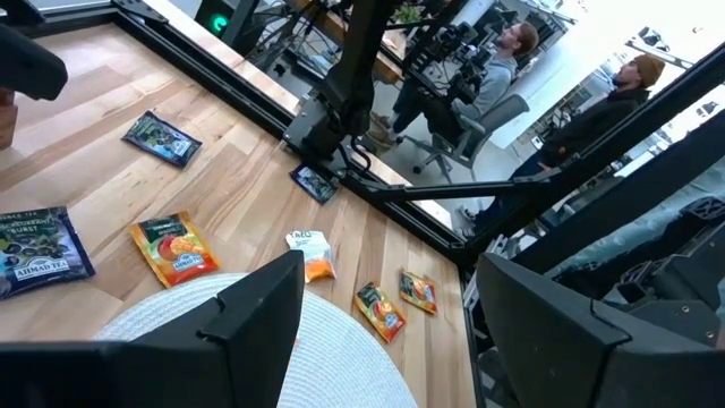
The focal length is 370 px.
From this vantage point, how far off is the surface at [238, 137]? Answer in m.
0.561
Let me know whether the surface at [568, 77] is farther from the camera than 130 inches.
yes
